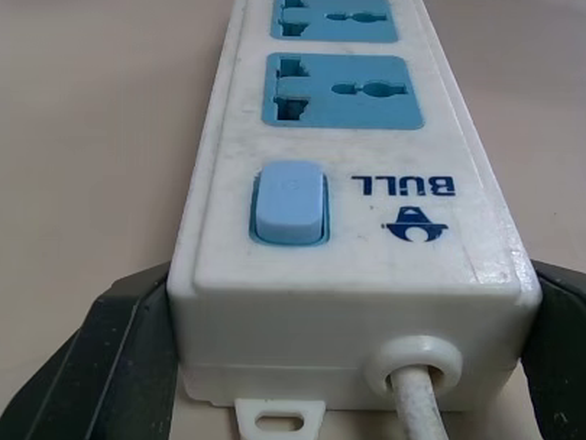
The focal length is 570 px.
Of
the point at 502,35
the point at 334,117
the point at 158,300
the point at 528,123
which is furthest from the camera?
the point at 502,35

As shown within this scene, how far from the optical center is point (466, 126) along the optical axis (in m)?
0.117

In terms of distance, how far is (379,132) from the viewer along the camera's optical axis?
11.4 centimetres

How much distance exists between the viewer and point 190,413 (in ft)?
0.335

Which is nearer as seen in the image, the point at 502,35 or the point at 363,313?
the point at 363,313

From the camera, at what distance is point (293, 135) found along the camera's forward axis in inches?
4.44

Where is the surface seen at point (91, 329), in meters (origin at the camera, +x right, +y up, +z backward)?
(-0.027, -0.014, -0.075)

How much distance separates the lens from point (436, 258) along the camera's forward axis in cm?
8.8

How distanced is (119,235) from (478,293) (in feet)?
0.281

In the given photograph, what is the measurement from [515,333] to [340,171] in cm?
4.0

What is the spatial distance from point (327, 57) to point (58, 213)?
0.076 metres

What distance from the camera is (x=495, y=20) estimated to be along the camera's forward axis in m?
0.234

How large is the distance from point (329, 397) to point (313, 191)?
0.036 metres

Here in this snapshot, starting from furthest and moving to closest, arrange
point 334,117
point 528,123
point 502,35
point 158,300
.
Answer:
1. point 502,35
2. point 528,123
3. point 334,117
4. point 158,300

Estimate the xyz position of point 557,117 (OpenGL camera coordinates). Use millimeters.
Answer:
(84, 32, -181)

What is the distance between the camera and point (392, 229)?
93 mm

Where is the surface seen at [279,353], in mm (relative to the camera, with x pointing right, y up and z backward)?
(-2, -22, -94)

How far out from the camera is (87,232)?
0.444 ft

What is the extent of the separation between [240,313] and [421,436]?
3.3cm

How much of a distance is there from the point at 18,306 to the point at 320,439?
6.9 centimetres

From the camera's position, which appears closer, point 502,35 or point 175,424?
point 175,424

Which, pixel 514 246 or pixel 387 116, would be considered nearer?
pixel 514 246

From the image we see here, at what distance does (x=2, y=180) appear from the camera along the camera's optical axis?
0.485 ft
